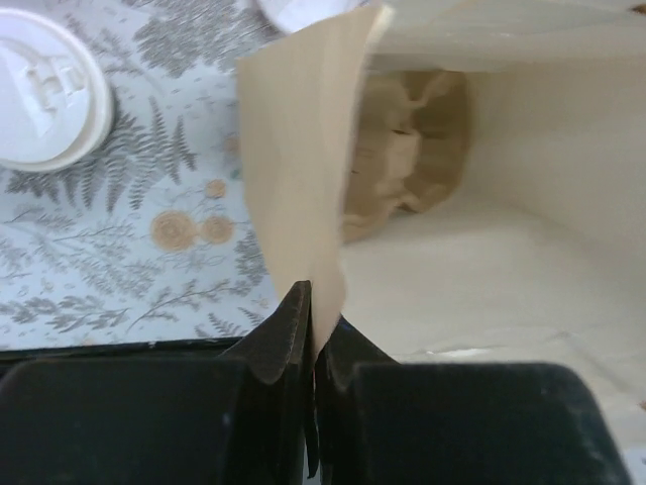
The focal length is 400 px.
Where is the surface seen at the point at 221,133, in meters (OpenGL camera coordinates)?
(-0.085, 0.102, -0.360)

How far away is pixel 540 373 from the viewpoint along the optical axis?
34 mm

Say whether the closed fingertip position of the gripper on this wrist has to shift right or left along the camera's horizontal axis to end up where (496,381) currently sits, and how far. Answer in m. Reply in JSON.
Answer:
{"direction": "right", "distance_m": 0.017}

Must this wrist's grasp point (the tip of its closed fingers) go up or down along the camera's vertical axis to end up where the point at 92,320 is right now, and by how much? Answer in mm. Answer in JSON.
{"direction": "down", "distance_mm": 54}

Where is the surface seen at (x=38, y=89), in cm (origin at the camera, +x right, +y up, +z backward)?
(-15.7, 8.9, -22.2)

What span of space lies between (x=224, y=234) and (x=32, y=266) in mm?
172

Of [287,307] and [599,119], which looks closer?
[287,307]

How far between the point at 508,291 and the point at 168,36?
32.6 centimetres

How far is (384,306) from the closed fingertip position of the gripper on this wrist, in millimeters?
83

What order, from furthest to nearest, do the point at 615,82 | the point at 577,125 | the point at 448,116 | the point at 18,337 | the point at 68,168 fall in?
the point at 18,337 > the point at 68,168 > the point at 448,116 > the point at 577,125 > the point at 615,82

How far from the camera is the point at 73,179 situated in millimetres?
341

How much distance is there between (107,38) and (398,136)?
250 millimetres

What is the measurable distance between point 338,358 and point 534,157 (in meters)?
0.245

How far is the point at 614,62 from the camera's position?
20.9 cm

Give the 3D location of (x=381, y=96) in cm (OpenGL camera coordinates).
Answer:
(4.4, 10.0, -26.5)

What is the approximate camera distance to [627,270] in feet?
0.693

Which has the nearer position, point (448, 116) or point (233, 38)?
point (448, 116)

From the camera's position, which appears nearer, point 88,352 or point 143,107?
point 143,107

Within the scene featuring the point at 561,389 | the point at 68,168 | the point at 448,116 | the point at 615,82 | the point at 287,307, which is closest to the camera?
the point at 561,389

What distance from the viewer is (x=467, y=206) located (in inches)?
11.91

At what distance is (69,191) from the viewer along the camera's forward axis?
1.126 ft

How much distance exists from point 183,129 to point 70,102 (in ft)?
0.430

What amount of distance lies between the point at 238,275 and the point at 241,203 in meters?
0.073

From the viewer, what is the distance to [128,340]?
0.391 m

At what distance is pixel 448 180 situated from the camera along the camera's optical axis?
316 millimetres

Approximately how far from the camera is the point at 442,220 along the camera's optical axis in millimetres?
298

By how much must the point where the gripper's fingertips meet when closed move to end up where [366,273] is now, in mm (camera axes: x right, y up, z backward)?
(34, 1, -101)
